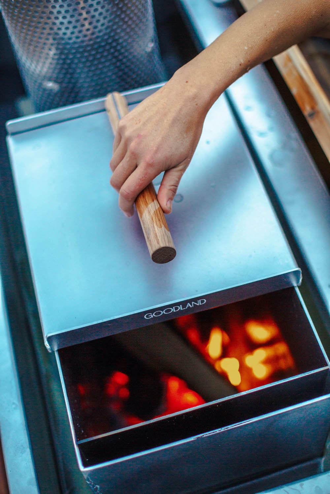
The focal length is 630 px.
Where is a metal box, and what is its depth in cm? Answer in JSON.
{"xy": [114, 246], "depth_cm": 68.3}
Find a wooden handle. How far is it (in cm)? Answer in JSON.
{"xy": [145, 197], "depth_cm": 63.4}
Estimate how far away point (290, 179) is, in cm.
77.1
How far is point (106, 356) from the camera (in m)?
0.670
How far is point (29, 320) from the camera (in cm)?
81.0
